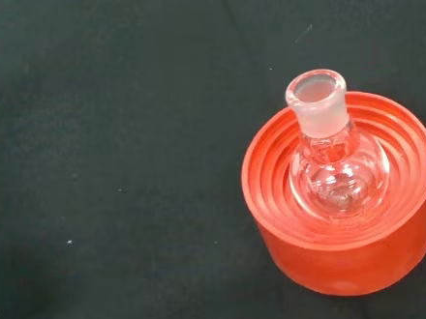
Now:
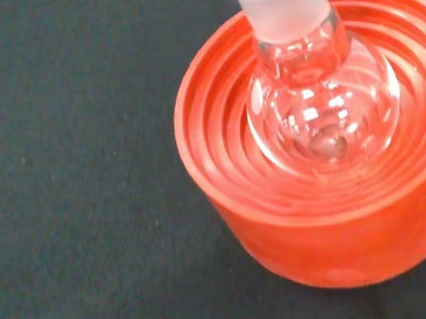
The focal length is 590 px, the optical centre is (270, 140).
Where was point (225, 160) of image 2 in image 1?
[272, 203]
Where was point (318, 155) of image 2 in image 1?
[333, 206]
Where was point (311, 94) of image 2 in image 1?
[332, 168]
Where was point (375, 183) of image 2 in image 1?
[369, 226]
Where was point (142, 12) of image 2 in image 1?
[209, 87]
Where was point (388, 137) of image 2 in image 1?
[380, 198]
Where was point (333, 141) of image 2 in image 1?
[344, 198]
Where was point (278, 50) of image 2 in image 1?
[314, 141]
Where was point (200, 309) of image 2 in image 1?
[245, 304]
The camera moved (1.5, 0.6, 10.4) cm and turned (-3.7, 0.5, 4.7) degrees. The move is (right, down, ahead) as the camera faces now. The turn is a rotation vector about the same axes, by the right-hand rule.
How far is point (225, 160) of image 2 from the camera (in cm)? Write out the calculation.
Same point in image 1: (272, 203)
Lens distortion: small
Without the rotation = (272, 203) rotated by (3.7, -0.5, -4.7) degrees = (270, 165)
Disparity in x = 270 − 225 = 45 px
Pixels from centre = 270 − 270 = 0 px
Depth = (focal length × move right − pixels from centre × move ahead) ÷ disparity = (590 × 1.5 − 0 × 10.4) ÷ 45 = (885 − 0) ÷ 45 = 885 ÷ 45 = 19.7 cm
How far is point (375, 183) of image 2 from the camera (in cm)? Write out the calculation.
Same point in image 1: (369, 226)
Lens distortion: small
Without the rotation = (369, 226) rotated by (3.7, -0.5, -4.7) degrees = (368, 179)
Disparity in x = 368 − 375 = -7 px, too small to triangulate
Depth by eye ≈ 17.0 cm
